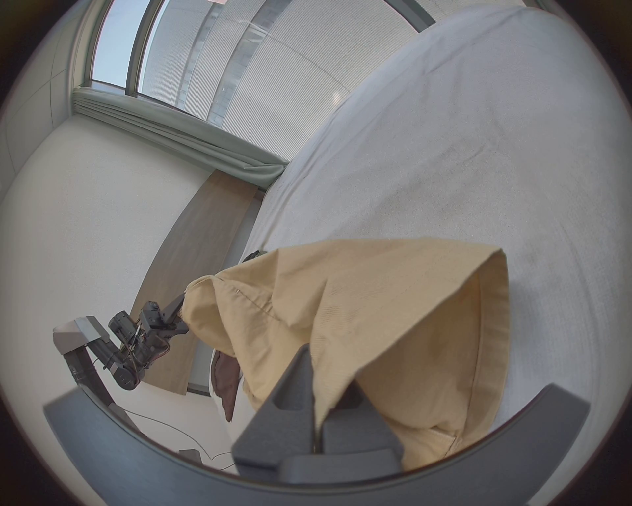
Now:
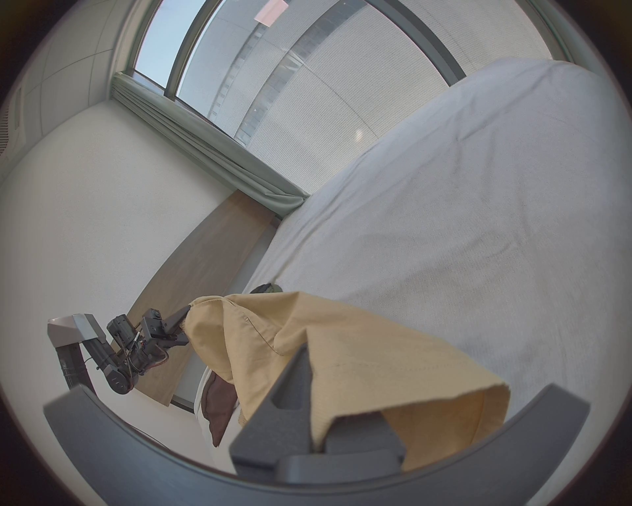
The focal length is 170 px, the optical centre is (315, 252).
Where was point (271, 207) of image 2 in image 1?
[252, 180]
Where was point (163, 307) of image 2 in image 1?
[161, 298]
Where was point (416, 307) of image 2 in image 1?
[392, 228]
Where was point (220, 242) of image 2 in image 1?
[207, 224]
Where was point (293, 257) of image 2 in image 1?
[277, 221]
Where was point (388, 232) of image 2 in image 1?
[360, 169]
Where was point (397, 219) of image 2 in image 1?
[368, 155]
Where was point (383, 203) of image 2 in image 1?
[355, 145]
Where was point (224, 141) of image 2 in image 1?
[194, 123]
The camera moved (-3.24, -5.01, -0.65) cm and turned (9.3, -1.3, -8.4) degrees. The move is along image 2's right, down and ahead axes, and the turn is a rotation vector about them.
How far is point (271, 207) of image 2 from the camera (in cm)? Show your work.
In image 1: (252, 180)
Lens distortion: too large to triangulate
Depth by eye ≈ 127.8 cm
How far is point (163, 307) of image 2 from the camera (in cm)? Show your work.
In image 1: (161, 298)
Lens distortion: too large to triangulate
Depth by eye ≈ 67.6 cm
